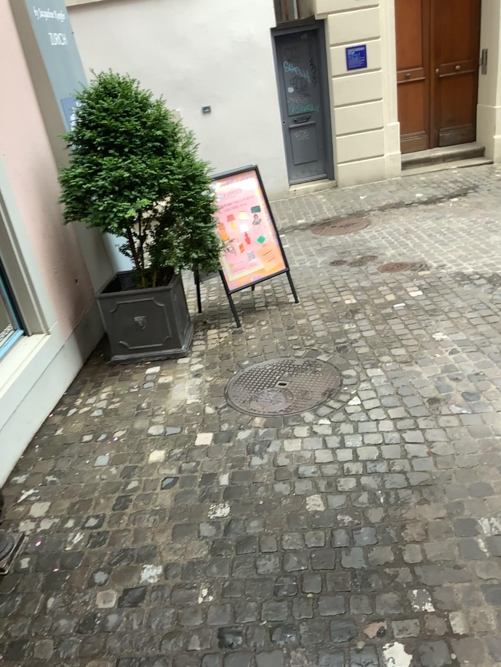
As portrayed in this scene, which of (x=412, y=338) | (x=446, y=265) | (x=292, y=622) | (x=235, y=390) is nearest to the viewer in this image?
(x=292, y=622)

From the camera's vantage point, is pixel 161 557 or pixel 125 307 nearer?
pixel 161 557

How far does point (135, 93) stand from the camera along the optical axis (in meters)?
3.56

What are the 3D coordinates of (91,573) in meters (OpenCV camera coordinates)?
(-0.65, 1.01, 2.27)

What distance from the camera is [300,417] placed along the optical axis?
3.04 metres

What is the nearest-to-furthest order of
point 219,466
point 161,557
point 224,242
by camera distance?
point 161,557
point 219,466
point 224,242

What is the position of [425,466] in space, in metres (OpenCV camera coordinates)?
(0.80, 0.64, 2.53)

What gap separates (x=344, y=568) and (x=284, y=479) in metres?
0.57

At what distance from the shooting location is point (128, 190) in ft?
11.7

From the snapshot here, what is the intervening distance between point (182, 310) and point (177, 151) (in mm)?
1115

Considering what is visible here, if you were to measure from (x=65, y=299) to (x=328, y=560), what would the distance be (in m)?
2.59

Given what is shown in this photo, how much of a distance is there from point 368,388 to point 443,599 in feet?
4.56

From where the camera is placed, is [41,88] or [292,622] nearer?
[292,622]

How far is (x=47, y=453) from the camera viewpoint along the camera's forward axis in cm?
308

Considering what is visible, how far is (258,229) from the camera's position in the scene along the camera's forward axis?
4.43 m

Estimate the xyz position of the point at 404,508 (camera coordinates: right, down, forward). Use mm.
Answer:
(652, 765, 2328)

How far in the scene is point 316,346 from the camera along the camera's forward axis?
3.79 meters

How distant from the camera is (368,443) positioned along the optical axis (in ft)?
8.98

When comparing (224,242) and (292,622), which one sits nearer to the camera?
(292,622)

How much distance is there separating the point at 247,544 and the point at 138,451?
936 millimetres

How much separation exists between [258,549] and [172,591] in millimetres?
371

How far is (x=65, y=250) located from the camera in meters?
3.93

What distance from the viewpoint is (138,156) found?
3471mm
